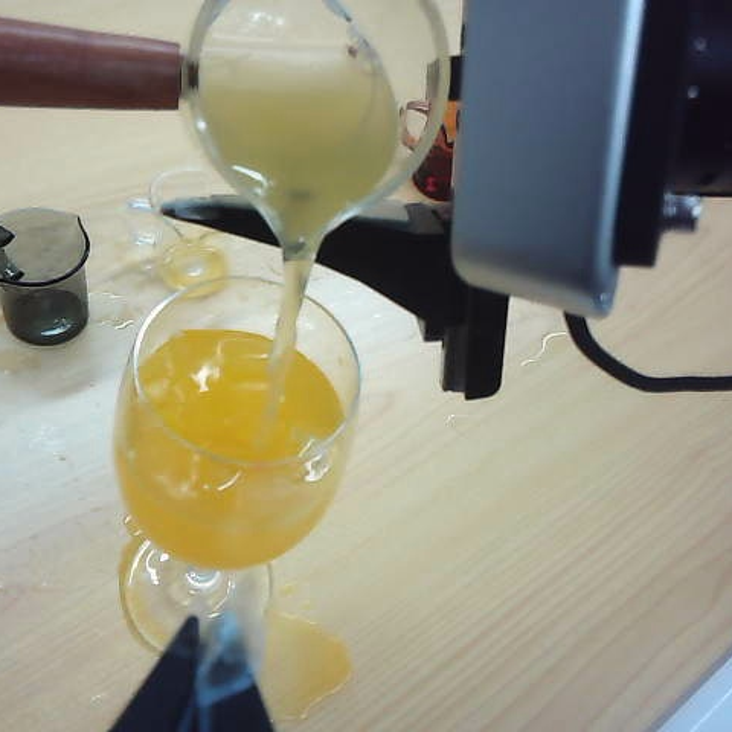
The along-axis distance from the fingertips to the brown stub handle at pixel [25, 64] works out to 9.8 centimeters.
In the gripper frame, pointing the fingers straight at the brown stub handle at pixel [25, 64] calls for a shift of 4.5 centimeters to the left and 6.4 centimeters up.
